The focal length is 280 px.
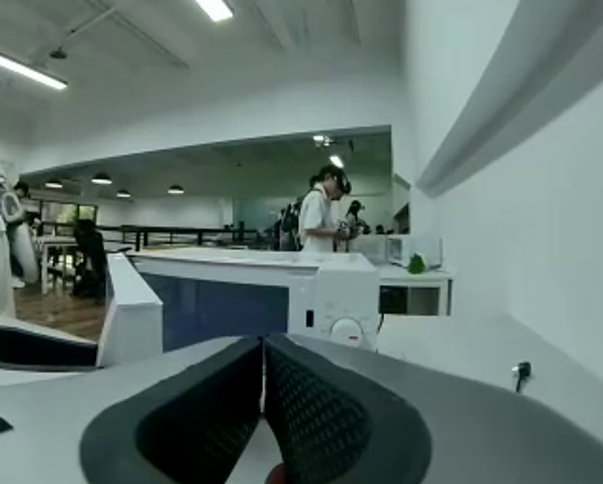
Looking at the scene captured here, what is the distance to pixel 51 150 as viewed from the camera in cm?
431.0

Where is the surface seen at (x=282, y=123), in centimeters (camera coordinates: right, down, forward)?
(-19.7, -131.9, 301.1)

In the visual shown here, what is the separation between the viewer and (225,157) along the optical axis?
15.450 ft

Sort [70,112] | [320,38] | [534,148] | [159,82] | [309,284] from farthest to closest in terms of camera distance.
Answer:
[70,112] > [159,82] > [320,38] > [534,148] > [309,284]

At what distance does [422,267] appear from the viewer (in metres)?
1.99

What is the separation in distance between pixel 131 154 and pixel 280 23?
9.386 ft

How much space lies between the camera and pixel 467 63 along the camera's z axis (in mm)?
754

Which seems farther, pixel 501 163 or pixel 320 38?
pixel 320 38

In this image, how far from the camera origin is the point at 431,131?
1.55 meters

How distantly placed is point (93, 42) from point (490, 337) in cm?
478.4

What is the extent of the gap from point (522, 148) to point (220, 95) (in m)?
3.38

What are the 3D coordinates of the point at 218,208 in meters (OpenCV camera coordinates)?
(-1.448, -0.559, 4.819)

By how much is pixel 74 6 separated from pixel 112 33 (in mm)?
591

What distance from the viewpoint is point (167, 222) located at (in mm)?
5038

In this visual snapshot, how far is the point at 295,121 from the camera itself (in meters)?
2.97

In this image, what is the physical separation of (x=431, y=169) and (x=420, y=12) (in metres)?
1.01

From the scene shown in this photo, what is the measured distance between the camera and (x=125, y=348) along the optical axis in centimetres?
16.5

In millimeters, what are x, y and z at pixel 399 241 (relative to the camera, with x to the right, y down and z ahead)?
(812, 4, 2347)

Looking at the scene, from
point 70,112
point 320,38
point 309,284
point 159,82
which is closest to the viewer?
point 309,284

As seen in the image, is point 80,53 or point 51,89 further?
point 51,89

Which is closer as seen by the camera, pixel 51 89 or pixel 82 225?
pixel 82 225

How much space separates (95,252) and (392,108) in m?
3.76

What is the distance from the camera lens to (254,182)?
4.84m
